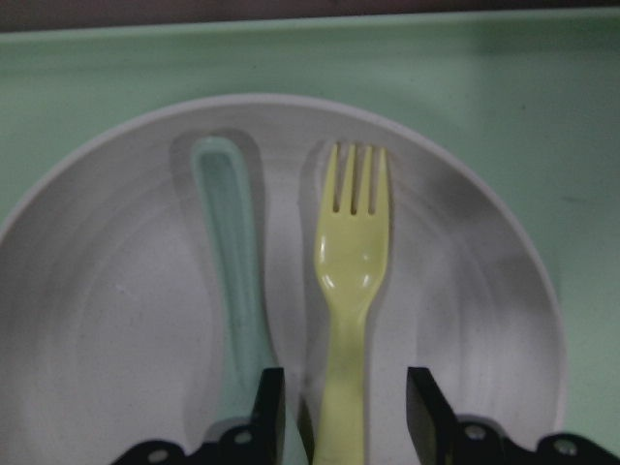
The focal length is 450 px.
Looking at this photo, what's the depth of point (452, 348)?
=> That's 16.9 centimeters.
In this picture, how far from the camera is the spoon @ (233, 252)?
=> The spoon @ (233, 252) sits about 15.9 centimeters away.
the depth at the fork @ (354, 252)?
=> Its depth is about 15.5 centimeters.
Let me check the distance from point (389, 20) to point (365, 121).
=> Straight line: 4.1 centimeters.
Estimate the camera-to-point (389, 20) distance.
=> Point (389, 20) sits about 15.0 centimeters away.
